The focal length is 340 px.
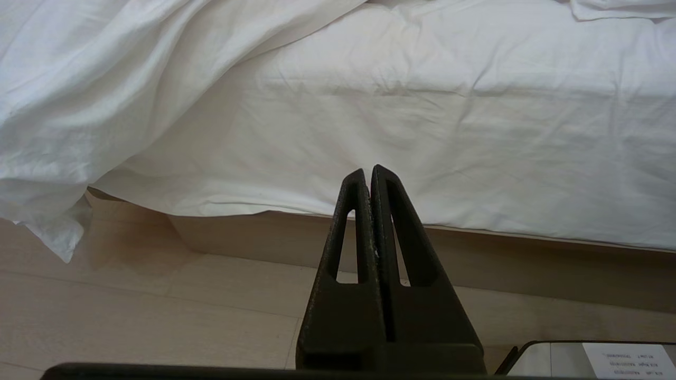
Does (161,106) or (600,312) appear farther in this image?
(600,312)

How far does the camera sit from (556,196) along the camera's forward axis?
466 millimetres

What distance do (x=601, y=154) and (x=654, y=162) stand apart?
0.058m

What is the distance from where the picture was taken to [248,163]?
0.564 meters

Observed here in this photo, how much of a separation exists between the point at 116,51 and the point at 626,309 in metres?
1.006

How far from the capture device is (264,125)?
1.655 feet

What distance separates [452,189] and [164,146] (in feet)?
1.543

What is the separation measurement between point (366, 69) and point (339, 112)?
0.065m

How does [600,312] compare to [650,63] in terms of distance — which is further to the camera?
[600,312]

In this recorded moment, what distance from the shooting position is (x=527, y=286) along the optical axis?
0.733 metres

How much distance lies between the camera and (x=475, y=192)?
0.496 m

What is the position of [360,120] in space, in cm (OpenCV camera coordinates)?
(2.8, -10.0, 46.1)

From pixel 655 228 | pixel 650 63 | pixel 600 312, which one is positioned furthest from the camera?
pixel 600 312

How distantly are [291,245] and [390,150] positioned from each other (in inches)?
16.35

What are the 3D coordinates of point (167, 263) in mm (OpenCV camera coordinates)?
(-463, 183, 922)

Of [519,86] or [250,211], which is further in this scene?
[250,211]

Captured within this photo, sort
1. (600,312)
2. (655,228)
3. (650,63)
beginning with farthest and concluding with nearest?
(600,312) > (655,228) > (650,63)

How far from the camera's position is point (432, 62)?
41.8 cm

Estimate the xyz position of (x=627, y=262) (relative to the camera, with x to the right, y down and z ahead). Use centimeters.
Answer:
(48.5, 11.3, 57.9)

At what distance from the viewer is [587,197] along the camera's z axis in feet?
1.487

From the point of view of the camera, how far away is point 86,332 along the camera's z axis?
0.827 m

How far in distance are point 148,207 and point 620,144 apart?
0.714 meters

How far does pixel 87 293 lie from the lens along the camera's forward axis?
0.889 m
